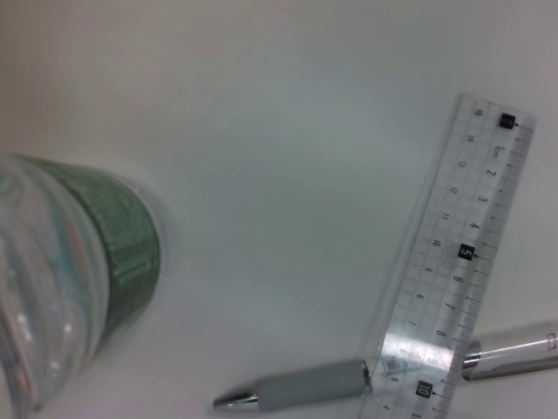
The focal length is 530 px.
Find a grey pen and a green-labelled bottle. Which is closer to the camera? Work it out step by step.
Grey pen: pixel (305, 388), depth: about 18.9 cm
Green-labelled bottle: pixel (79, 289), depth: about 10.5 cm
Compare the depths: 10.5 < 18.9
Closer to the camera: green-labelled bottle
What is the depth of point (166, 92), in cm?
19.5
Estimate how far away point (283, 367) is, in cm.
19.5
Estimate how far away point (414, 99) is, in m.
0.194
